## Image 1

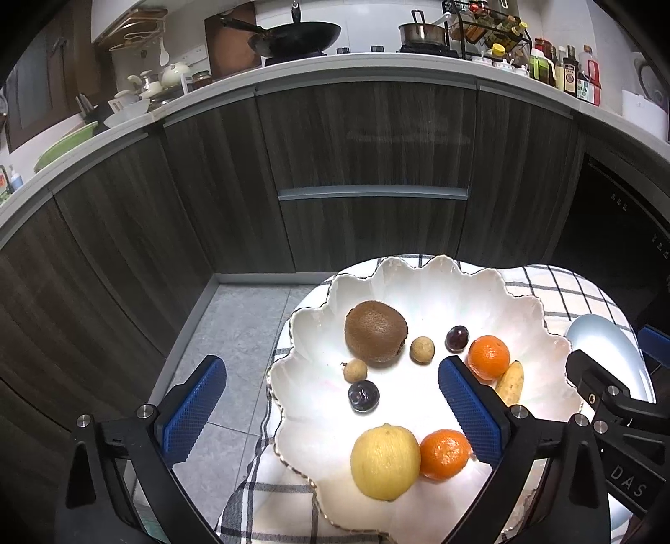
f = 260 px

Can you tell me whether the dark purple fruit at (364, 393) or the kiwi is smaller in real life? The dark purple fruit.
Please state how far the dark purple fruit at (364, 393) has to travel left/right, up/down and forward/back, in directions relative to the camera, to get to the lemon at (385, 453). Right: 0.3 inches, down: 0.7 inches, back: 2.7 inches.
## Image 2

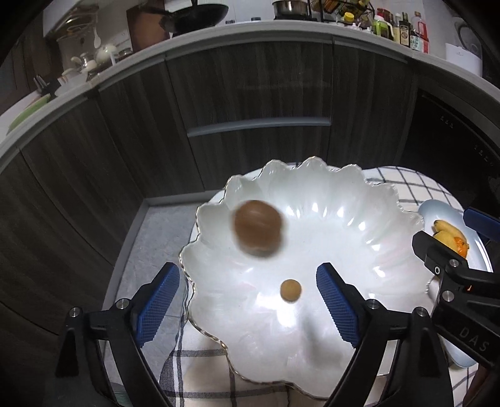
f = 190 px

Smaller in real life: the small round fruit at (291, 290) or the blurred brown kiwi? The small round fruit.
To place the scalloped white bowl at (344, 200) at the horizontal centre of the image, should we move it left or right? Left.
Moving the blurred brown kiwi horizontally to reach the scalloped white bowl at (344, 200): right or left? Right.
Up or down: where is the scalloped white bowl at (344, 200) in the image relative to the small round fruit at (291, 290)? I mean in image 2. Up.
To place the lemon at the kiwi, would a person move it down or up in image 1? Up.
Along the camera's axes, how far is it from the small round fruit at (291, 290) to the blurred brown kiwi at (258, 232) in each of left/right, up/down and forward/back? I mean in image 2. Left: 1.3 inches, up: 2.3 inches, forward: 1.6 inches.
